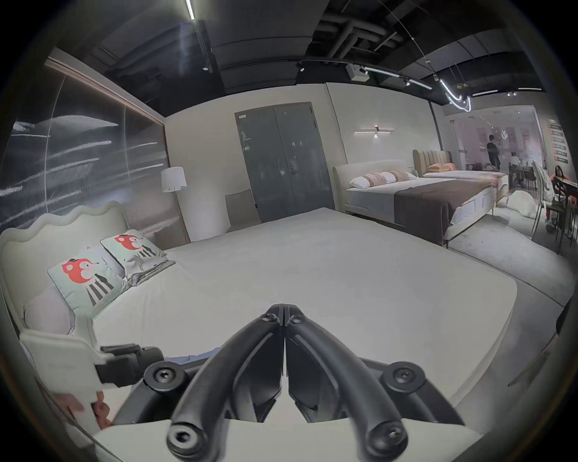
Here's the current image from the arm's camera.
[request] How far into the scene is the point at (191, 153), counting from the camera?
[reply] I'd estimate 2.517 m.
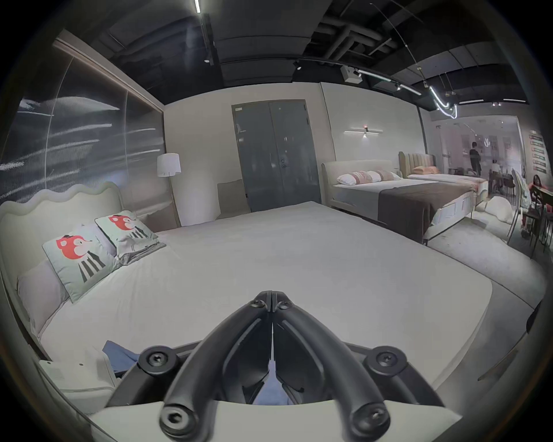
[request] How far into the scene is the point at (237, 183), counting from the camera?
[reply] I'd estimate 2.180 m.
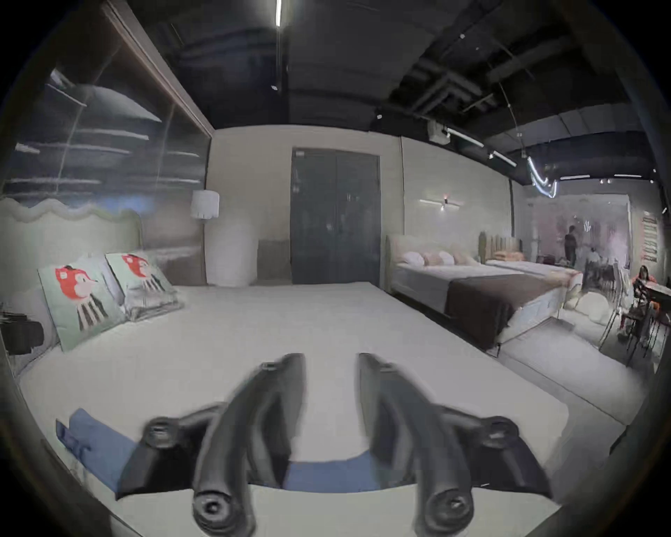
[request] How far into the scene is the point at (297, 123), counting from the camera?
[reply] I'd estimate 2.644 m.
